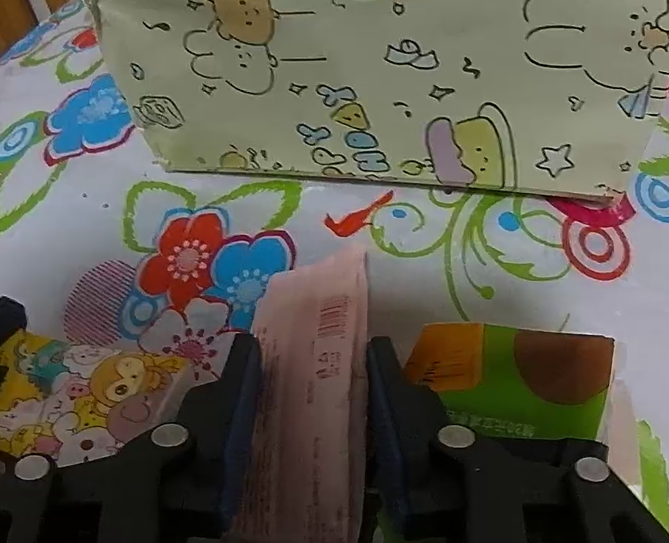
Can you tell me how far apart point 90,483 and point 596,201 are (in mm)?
184

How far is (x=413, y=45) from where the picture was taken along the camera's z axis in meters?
0.117

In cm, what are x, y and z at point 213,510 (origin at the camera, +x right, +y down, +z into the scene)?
(-1.9, 4.0, 6.5)

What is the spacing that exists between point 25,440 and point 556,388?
0.432ft

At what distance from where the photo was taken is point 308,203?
174 mm

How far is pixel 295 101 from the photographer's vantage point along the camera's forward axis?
14.2 centimetres

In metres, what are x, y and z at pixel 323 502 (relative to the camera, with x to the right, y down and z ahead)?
(-0.002, 0.058, 0.103)

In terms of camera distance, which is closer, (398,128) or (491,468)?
(491,468)

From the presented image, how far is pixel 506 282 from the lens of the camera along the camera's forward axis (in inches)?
5.80

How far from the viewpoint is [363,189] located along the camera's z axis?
17.7cm

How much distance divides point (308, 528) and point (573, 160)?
14.2 cm

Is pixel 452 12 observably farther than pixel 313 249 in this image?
No

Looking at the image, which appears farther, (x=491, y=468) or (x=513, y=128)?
(x=513, y=128)

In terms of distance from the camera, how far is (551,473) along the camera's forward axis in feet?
0.234

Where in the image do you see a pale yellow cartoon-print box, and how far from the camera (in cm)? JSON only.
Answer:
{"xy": [388, 57], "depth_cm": 12.1}

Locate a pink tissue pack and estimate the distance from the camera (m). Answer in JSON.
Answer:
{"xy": [315, 409], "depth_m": 0.121}

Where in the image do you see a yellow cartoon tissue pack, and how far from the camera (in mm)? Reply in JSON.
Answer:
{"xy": [79, 403], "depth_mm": 104}

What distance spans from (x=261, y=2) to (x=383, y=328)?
0.344ft

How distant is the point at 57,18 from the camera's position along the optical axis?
35.6 centimetres

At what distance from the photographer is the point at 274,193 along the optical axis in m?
0.178

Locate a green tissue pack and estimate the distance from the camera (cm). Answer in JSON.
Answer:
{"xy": [522, 387], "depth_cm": 9.9}
